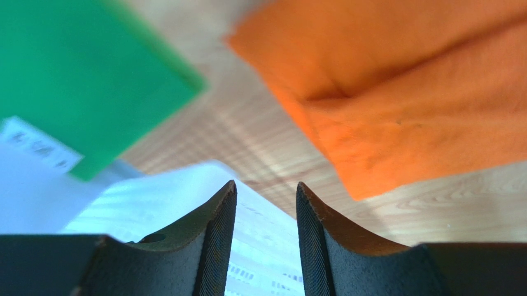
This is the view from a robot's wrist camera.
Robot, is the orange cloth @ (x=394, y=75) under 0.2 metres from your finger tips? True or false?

true

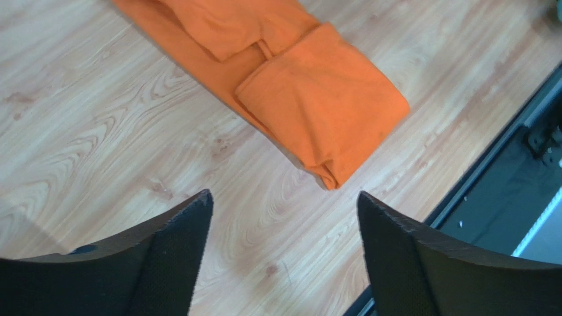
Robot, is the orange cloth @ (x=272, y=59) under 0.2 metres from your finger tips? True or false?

false

